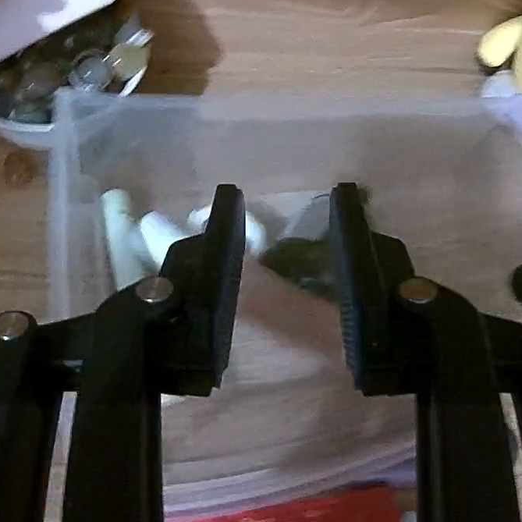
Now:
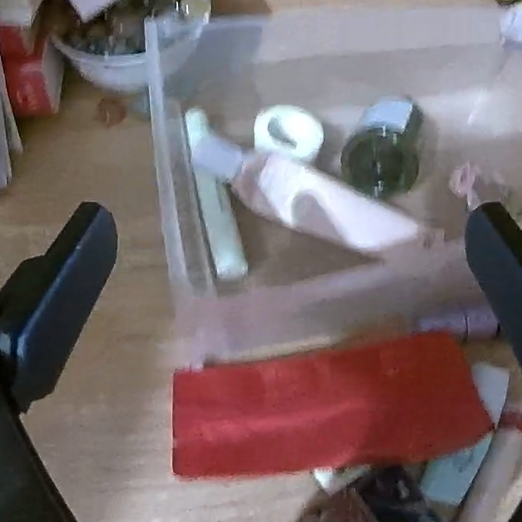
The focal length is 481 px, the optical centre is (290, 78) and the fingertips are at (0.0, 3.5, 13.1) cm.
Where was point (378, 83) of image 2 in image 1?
[333, 169]
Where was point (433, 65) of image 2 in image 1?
[400, 153]
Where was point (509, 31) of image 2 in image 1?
[490, 112]
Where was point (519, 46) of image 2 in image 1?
[499, 129]
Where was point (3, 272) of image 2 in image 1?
out of view
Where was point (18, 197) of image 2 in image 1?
out of view
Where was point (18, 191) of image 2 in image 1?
out of view
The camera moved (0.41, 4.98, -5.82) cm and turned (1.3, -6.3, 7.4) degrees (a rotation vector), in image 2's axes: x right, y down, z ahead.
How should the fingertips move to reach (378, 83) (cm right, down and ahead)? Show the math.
Match in image 1: (333, 169)
Lens distortion: small
Without the rotation = (333, 169) rotated by (-1.3, 6.3, -7.4) degrees = (400, 172)
Shift in y = 172 - 83 = 89 px
Pixels from centre = 172 - 78 = 94 px
Depth = (focal length * move down - pixels from centre * move ahead) / shift = (481 * 4.98 - 94 * (-5.82)) / 89 = (2395.38 - (-547.08)) / 89 = 2942.46 / 89 = 33.1 cm
Right of the camera = (x - centre x) * depth / focal length = (378 - 290) * 33.1 / 481 = 6.1 cm
Down from the camera = (y - centre y) * depth / focal length = (83 - 78) * 33.1 / 481 = 0.3 cm
From the fingertips = (right, down, depth) - fingertips = (6.1, 0.3, 33.1) - (0.0, 3.5, 13.1) = (6.1, -3.2, 20.0) cm
Between the fingers? no
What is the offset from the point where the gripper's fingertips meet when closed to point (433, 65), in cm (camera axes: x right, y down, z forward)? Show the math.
Match in image 1: (400, 153)
Lens distortion: small
Without the rotation = (400, 153) rotated by (-1.3, 6.3, -7.4) degrees = (468, 148)
Shift in y = 148 - 65 = 83 px
Pixels from centre = 148 - 78 = 70 px
Depth = (focal length * move down - pixels from centre * move ahead) / shift = (481 * 4.98 - 70 * (-5.82)) / 83 = (2395.38 - (-407.4)) / 83 = 2802.78 / 83 = 33.8 cm
Right of the camera ~ 10.4 cm
Down from the camera ~ -0.9 cm
From the fingertips = (right, down, depth) - fingertips = (10.4, -0.9, 33.8) - (0.0, 3.5, 13.1) = (10.4, -4.4, 20.7) cm
Between the fingers? no
